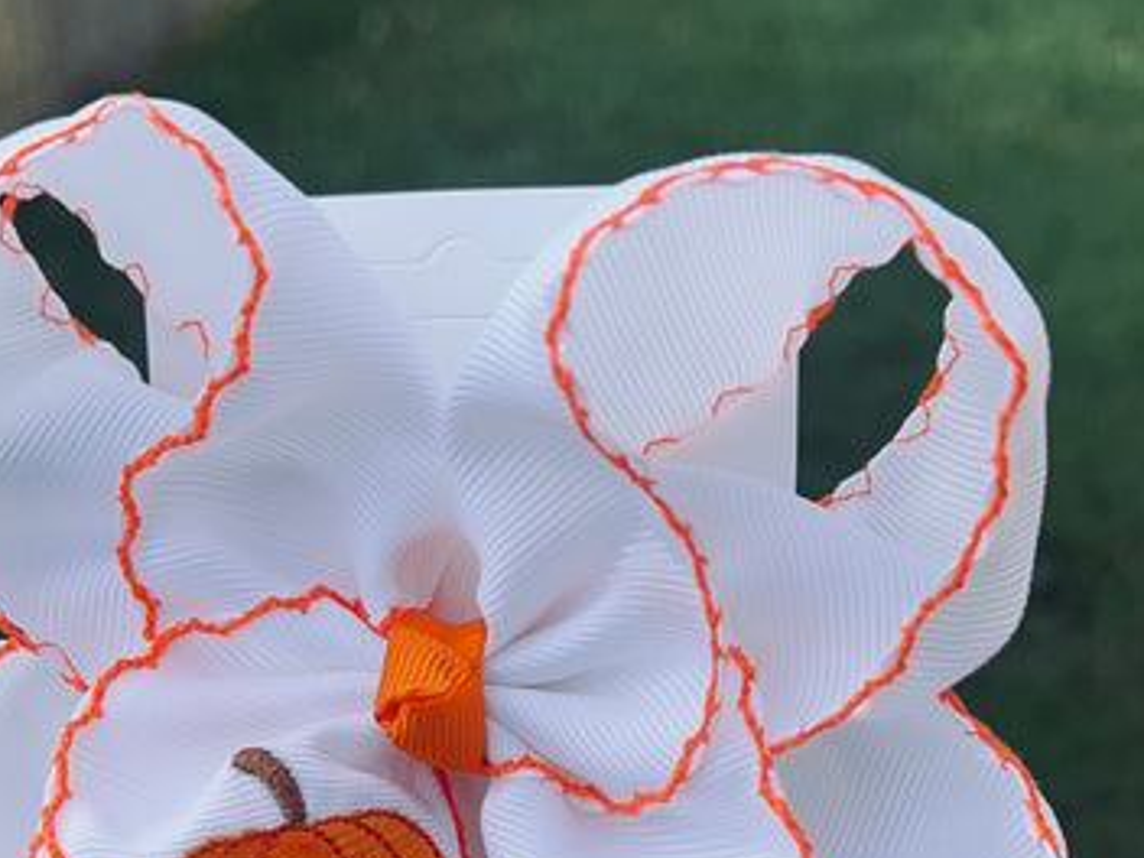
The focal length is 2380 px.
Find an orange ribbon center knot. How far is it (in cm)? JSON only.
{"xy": [433, 690], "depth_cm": 25.5}
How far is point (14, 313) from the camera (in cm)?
26.2
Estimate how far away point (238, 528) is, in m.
0.262
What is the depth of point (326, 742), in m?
0.262
